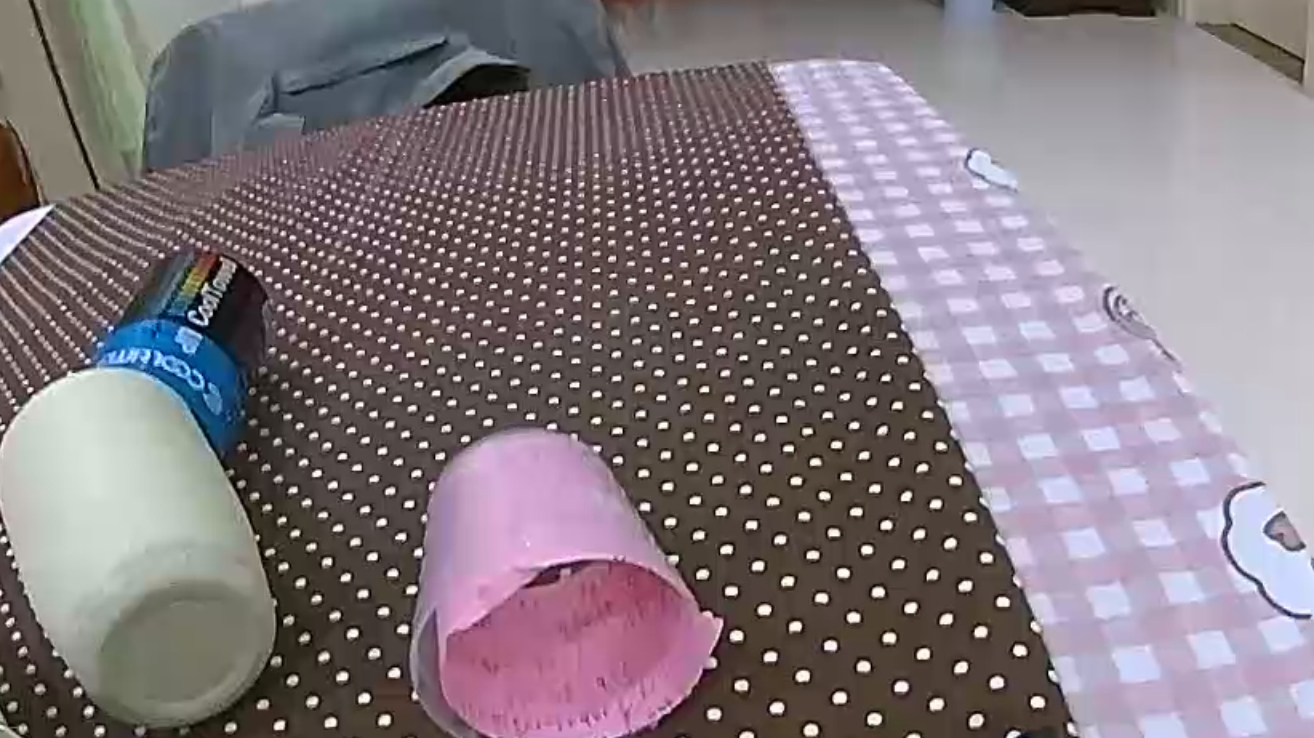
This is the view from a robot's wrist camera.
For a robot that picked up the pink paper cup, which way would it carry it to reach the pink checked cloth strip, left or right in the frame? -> right
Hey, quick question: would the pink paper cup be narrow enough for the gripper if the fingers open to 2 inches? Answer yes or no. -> No.
